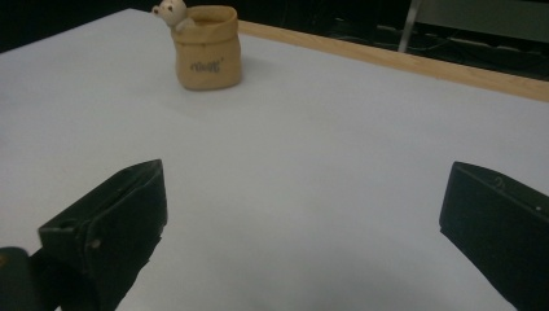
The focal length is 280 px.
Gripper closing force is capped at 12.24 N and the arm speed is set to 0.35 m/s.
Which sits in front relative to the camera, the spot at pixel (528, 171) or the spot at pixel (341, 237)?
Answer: The spot at pixel (341, 237)
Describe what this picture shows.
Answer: A gripper's two dark jaws are held open over a white surface with a wooden edge, with a small tan sack-shaped pot decorated with a little animal figure near the far side.
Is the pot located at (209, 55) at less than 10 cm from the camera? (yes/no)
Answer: No
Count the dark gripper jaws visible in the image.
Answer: Two jaws.
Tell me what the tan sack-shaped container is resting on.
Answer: It is resting on the white tabletop.
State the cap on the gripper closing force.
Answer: The gripper closing force is capped at 12.24 N.
